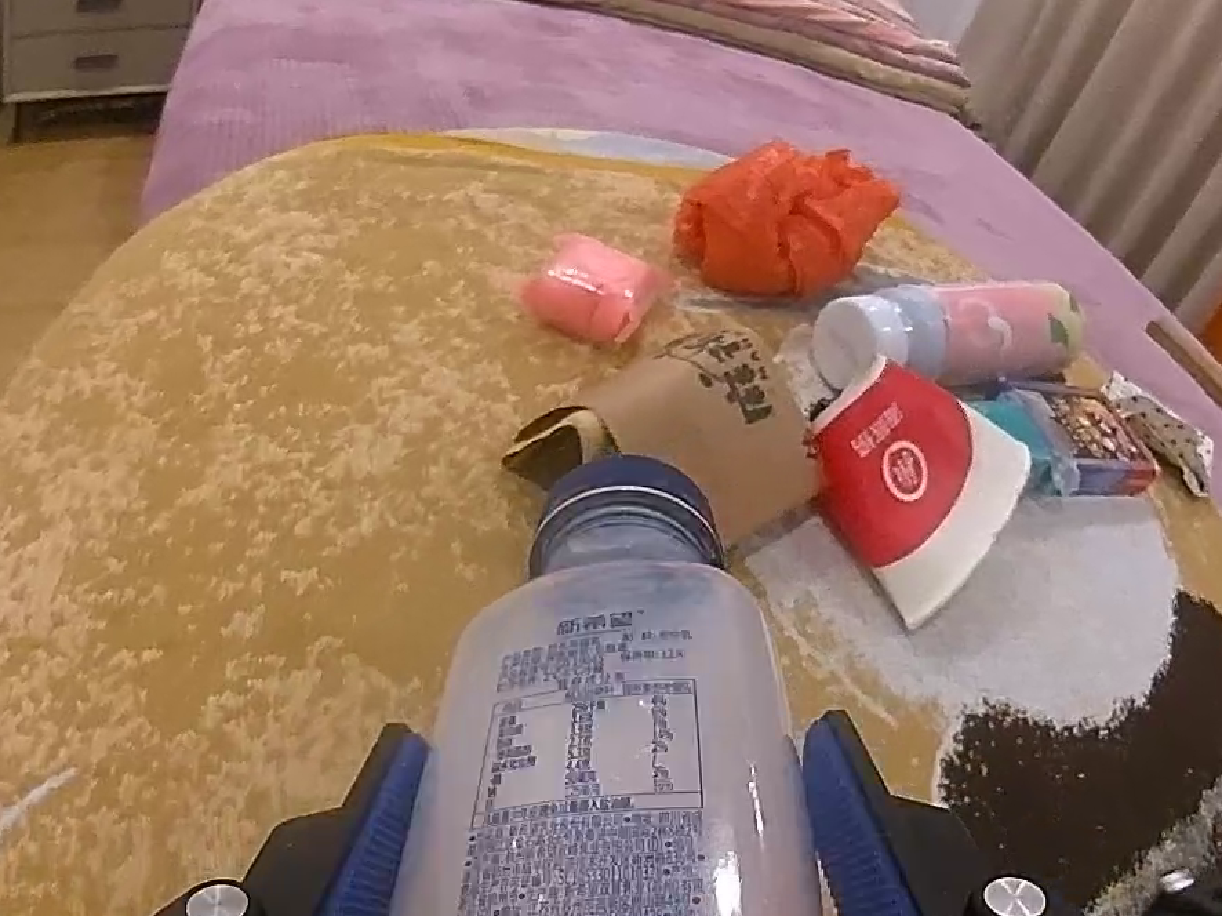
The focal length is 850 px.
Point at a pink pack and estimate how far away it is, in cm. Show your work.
Location: (593, 290)
Edges: (543, 267), (644, 318)
Size in pixels = sqrt((644 - 543)**2 + (318 - 267)**2) = 113 px
Physical size ~ 4.1 cm
Distance = focal length * physical size / size in pixels = 850 * 4.1 / 113 = 30.8 cm
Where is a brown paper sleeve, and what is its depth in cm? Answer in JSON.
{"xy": [704, 428], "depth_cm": 24.0}
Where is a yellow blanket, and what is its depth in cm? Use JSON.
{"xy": [207, 471], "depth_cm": 21.9}
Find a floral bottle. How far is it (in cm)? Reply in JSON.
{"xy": [967, 324], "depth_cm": 33.2}
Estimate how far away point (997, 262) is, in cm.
112.4
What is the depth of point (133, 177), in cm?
146.9
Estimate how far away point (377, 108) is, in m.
0.828
